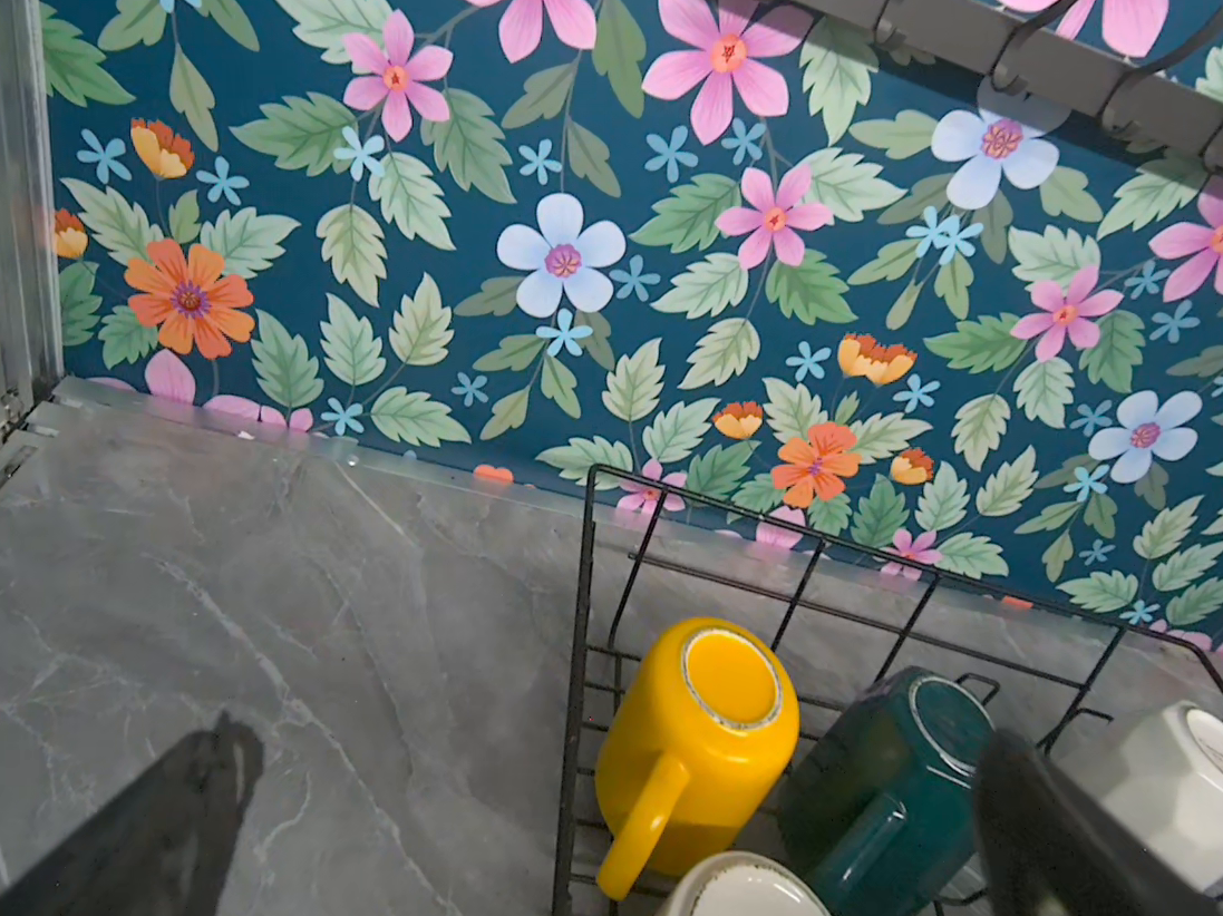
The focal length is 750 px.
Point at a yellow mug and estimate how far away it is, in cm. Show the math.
Pixel: (705, 727)
Endpoints: (611, 727), (756, 808)
Size in the image = √((756 − 611)² + (808 − 727)²) = 166 px
Real size ≈ 7.6 cm
Depth = focal length × real size ÷ size in the image = 750 × 7.6 ÷ 166 = 34.3 cm
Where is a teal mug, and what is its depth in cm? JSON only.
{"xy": [876, 829], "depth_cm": 34.5}
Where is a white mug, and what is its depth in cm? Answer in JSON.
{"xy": [1174, 773], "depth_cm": 39.8}
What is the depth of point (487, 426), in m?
0.59
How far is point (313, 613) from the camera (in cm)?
45.8
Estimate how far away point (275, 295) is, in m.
0.54
